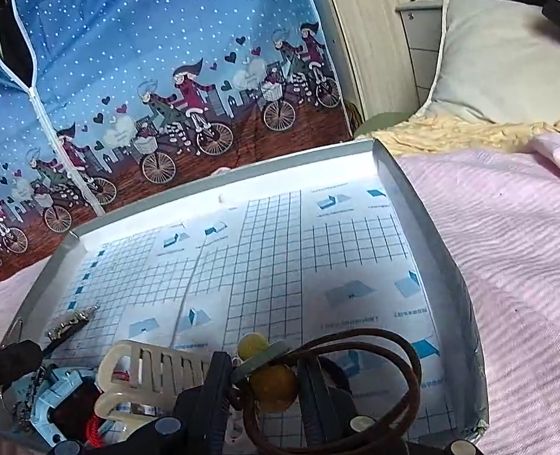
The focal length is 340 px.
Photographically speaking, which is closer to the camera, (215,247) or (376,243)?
(376,243)

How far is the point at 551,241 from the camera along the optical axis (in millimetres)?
157

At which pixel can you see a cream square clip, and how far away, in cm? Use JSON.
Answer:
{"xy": [154, 366], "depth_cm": 12.9}

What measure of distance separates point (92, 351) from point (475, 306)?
26.3 cm

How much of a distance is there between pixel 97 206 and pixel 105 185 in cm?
7.6

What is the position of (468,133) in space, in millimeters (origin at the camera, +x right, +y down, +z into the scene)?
(272, -145, 418)

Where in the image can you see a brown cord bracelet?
[410,377]

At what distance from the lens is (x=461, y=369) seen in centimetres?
11.8

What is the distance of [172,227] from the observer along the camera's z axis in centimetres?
32.6

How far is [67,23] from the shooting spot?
641 millimetres

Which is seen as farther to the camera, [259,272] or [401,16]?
[401,16]

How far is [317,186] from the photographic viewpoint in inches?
11.72

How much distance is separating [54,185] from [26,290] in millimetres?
620

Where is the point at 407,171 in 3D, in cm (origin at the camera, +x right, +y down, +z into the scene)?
(10.7, -4.9, 26.6)

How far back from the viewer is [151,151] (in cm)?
84.4

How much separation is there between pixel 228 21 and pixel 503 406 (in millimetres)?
886

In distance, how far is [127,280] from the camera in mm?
278

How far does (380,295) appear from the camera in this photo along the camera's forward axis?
0.185 metres

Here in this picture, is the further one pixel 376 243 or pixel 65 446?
pixel 376 243
